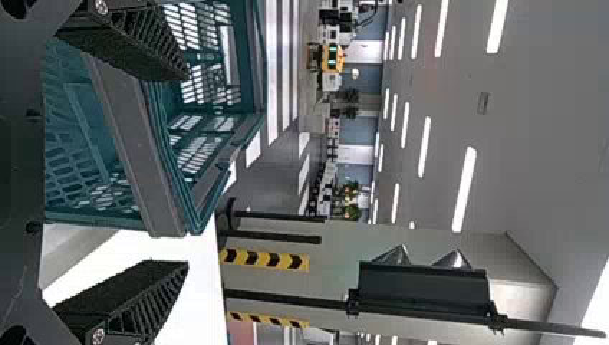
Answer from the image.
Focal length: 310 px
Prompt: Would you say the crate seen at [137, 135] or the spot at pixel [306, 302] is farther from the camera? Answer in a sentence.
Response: Given the crate seen at [137, 135] and the spot at pixel [306, 302], the farther one from the lens is the spot at pixel [306, 302].

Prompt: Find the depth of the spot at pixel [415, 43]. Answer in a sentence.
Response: In camera coordinates, the spot at pixel [415, 43] has a depth of 7.68 meters.

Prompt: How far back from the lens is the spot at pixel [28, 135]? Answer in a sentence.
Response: The camera sees the spot at pixel [28, 135] at a depth of 0.12 meters.

